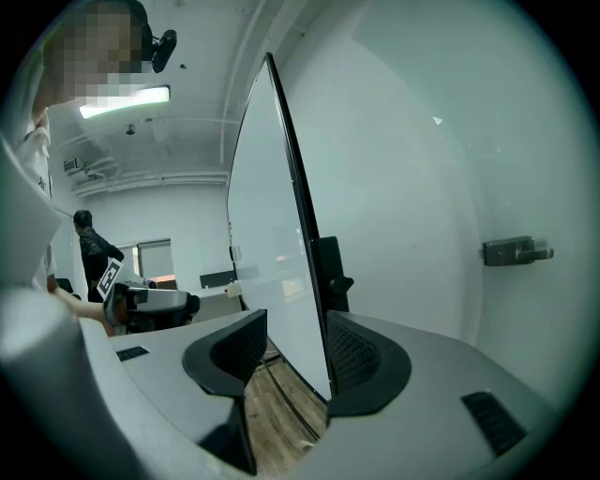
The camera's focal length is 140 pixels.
more remote of the spot at pixel (309,202) and the spot at pixel (177,207): The spot at pixel (177,207).
more remote of the spot at pixel (227,242) and the spot at pixel (207,285): The spot at pixel (227,242).
the spot at pixel (201,140) distance to camera: 2.15 m.
the spot at pixel (220,267) depth: 2.46 m.
the spot at pixel (216,242) distance from lens: 2.50 m.
